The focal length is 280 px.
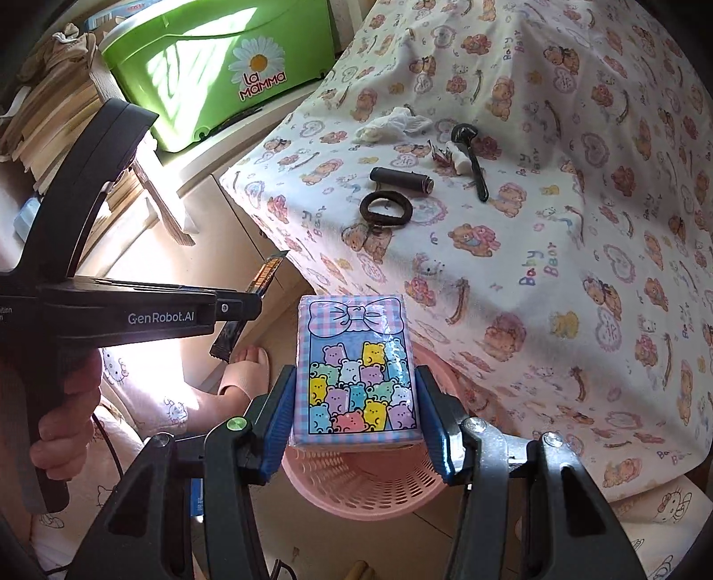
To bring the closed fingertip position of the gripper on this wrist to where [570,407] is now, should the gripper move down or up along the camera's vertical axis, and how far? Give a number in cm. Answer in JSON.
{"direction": "down", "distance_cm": 4.1}

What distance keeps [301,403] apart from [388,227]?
0.416 feet

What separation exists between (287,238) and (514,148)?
0.250m

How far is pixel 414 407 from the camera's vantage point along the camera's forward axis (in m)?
0.102

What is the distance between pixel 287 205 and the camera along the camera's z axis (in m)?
0.219

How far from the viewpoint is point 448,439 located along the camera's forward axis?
72 mm

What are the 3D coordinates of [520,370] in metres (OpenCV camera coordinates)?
(0.108, 0.046, 0.153)

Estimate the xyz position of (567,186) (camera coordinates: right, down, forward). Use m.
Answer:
(0.179, -0.097, 0.166)

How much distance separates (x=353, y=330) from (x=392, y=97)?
293 mm

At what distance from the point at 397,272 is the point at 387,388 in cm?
8.5

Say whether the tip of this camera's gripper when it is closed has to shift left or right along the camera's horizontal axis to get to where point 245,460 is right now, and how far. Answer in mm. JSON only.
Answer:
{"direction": "left", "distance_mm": 32}

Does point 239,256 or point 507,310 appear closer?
point 507,310

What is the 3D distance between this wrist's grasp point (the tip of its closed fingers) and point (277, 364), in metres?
0.526

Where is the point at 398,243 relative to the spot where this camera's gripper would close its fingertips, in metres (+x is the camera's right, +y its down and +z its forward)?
(0.026, -0.073, 0.042)

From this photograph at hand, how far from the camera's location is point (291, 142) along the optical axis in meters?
0.293

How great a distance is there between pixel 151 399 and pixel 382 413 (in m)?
0.287

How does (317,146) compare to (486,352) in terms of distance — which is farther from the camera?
(317,146)

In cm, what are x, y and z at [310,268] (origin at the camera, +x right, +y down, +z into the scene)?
(-5.5, -3.8, 32.8)

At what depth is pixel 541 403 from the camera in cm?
18.4

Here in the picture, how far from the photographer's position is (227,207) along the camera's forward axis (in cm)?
40.4

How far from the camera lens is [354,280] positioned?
0.787 ft

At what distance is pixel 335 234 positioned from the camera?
0.194m

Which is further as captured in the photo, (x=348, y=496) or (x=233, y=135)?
(x=233, y=135)

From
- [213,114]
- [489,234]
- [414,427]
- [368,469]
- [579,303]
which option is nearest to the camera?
[414,427]

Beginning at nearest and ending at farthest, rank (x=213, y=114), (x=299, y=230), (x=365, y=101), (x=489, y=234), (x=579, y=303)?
(x=579, y=303), (x=489, y=234), (x=299, y=230), (x=365, y=101), (x=213, y=114)

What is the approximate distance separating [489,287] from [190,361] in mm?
580

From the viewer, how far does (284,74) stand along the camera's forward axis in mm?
368
